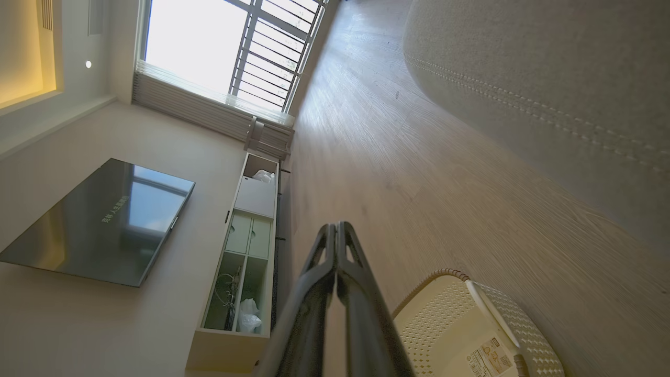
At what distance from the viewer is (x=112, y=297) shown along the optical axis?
1453 millimetres

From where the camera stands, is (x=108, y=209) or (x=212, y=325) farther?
(x=108, y=209)

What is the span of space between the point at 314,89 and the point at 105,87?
248.3 centimetres

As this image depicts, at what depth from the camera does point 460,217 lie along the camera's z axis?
0.63 meters

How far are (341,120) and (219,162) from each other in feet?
5.94

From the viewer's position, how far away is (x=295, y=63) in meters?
3.39

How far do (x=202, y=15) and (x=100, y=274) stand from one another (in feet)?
9.55

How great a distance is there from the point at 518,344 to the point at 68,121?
3575mm

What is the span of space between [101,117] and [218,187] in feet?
5.01

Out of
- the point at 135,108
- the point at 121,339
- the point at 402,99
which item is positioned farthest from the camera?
the point at 135,108

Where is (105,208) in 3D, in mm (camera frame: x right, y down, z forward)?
(-1614, 139, 1796)

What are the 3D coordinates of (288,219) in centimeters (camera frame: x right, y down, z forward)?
(-41.1, 27.7, 233.6)

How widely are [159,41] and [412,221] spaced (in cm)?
368.6

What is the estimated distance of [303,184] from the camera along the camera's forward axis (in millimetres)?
2177

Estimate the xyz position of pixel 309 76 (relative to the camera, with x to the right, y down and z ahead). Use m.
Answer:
(-0.318, -1.455, 3.374)

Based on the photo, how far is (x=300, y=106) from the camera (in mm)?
3509

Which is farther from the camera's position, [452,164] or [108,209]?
[108,209]

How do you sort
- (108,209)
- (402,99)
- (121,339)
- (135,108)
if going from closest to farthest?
(402,99) < (121,339) < (108,209) < (135,108)

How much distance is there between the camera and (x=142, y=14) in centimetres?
273.5

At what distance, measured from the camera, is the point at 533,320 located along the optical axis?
430 millimetres

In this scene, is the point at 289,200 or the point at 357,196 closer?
the point at 357,196

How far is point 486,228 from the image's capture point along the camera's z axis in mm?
560

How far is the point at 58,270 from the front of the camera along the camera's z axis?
4.504ft
